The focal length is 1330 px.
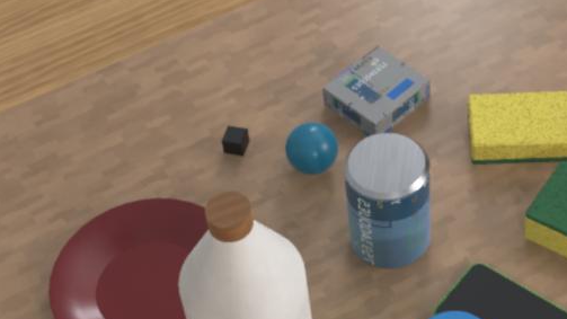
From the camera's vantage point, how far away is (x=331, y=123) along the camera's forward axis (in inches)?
51.67

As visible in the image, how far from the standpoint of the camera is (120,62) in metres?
1.393

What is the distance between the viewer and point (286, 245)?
0.917 metres

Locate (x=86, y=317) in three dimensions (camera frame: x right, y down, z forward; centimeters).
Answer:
(-17.4, 13.9, 118.2)

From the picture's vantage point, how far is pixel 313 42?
1.386 m

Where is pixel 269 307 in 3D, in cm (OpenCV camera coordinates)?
(-0.9, 9.9, 89.2)

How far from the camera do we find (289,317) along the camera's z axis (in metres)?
0.906

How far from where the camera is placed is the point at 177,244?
123.0 centimetres

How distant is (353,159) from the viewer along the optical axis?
1.138m

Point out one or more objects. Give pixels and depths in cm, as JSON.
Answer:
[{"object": "sponge", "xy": [523, 127], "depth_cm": 124.7}, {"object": "bottle", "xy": [250, 317], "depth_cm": 89.0}, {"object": "box", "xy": [377, 91], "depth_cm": 129.8}]

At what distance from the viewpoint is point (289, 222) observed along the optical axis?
1239 mm
